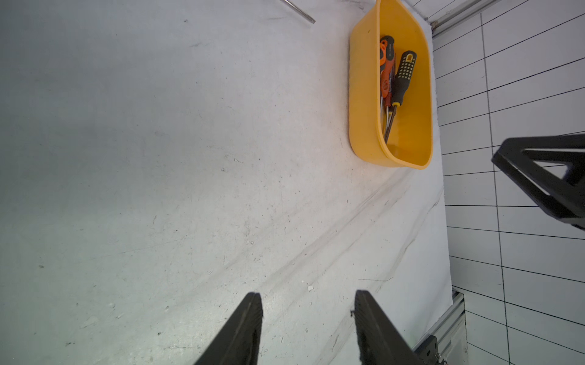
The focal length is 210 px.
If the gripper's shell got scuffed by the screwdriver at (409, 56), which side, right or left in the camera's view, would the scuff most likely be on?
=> right
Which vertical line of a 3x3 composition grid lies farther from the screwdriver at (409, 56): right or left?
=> left
